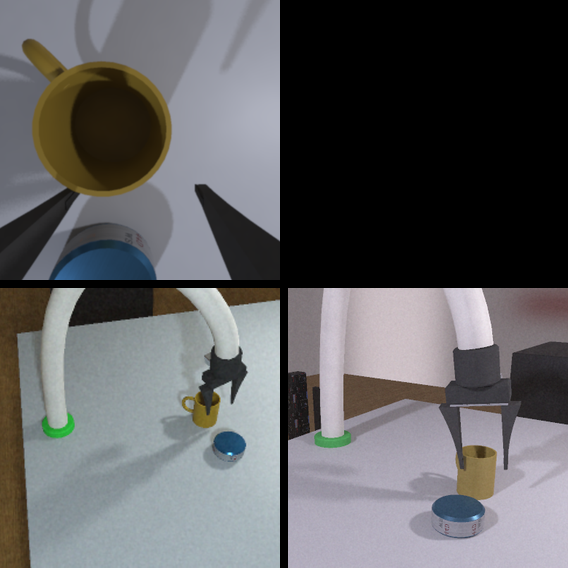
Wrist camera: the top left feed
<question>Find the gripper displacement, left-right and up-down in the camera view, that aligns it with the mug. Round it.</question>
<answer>You'd go 0.04 metres left and 0.03 metres up.</answer>
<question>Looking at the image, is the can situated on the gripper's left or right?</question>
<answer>left</answer>
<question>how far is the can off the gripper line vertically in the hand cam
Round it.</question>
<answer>Around 0.07 metres down, I think.</answer>
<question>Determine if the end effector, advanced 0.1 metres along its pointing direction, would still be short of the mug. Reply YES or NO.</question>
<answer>NO</answer>
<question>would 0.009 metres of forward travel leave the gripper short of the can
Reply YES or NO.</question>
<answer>YES</answer>
